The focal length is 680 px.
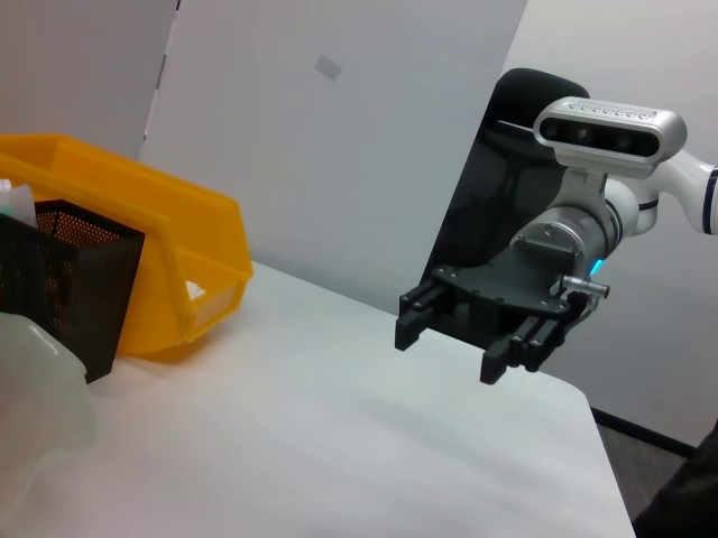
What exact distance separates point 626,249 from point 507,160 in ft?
1.86

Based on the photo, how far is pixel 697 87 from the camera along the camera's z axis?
2.28 m

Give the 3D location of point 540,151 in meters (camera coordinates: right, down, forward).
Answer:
(0.624, -0.397, 2.270)

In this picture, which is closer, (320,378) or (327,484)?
(327,484)

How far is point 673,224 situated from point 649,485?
90.9 cm

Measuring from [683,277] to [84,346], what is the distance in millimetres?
2430

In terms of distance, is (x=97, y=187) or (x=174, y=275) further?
(x=97, y=187)

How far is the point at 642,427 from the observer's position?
262.3cm

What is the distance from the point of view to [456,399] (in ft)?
2.16

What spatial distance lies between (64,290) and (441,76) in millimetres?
558

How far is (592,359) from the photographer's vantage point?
258.5 centimetres

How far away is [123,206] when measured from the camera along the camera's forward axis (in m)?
0.48

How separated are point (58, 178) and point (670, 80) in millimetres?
2262

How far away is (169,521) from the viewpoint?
372mm

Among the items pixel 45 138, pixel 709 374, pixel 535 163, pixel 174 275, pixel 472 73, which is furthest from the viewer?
pixel 709 374

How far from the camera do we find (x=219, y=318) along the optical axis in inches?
22.78

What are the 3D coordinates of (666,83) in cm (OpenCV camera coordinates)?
(104.4, -62.4, 228.5)

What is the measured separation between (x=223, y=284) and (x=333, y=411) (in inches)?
5.64

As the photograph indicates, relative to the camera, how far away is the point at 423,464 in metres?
0.52

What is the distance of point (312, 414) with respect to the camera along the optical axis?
539mm

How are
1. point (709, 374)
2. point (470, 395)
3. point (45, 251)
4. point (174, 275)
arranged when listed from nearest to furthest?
point (45, 251)
point (174, 275)
point (470, 395)
point (709, 374)

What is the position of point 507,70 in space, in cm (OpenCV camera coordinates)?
(53.0, -68.5, 233.2)

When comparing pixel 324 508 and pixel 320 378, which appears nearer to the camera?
pixel 324 508
